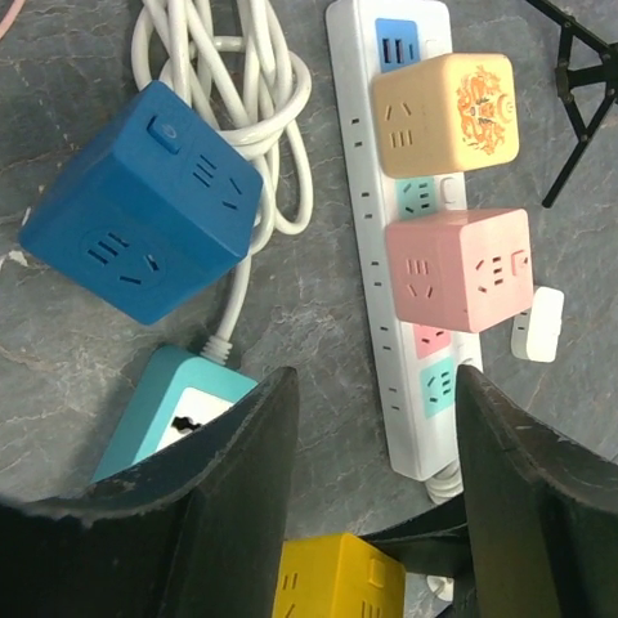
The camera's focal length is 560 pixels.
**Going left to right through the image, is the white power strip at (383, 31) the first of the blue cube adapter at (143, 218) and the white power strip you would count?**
no

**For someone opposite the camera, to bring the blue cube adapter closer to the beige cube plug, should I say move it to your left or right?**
left

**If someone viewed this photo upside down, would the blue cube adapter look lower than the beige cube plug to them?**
no

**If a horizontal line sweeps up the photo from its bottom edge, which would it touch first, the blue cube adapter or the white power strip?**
the blue cube adapter

